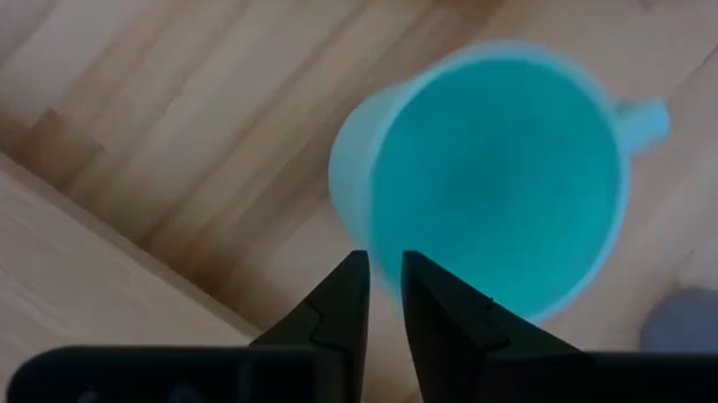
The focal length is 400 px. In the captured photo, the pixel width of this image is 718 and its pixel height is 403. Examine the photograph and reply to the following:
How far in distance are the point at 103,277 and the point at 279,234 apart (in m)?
0.076

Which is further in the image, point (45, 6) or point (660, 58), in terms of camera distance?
point (660, 58)

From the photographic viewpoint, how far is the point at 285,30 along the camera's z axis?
0.179 metres

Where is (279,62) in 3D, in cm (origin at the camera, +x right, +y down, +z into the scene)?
(-3.6, -6.3, 18.1)

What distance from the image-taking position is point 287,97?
18.5cm

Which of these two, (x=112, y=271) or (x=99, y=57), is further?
(x=99, y=57)

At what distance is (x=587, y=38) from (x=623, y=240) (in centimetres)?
12.0

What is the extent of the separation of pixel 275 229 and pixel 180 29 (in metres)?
0.098

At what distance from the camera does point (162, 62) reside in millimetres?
170

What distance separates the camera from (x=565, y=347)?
59 mm

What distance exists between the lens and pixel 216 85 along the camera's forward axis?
17.7cm

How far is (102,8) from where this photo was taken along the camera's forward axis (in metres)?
0.162

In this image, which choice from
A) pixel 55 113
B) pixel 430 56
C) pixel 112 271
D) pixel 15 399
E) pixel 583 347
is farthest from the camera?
pixel 583 347

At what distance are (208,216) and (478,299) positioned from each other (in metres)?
0.144

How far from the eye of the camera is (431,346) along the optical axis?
80mm

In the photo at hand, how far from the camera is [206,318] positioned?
0.152m

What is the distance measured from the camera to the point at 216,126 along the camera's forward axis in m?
0.180

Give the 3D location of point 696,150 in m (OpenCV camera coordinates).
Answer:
(0.203, -0.031, 0.243)

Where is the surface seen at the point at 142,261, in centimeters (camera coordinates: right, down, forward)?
(-8.0, 2.2, 14.6)

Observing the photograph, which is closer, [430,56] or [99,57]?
[99,57]

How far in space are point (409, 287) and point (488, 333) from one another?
0.104 feet

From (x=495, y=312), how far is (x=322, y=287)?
3.3cm

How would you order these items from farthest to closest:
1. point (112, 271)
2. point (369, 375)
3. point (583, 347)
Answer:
point (583, 347)
point (369, 375)
point (112, 271)
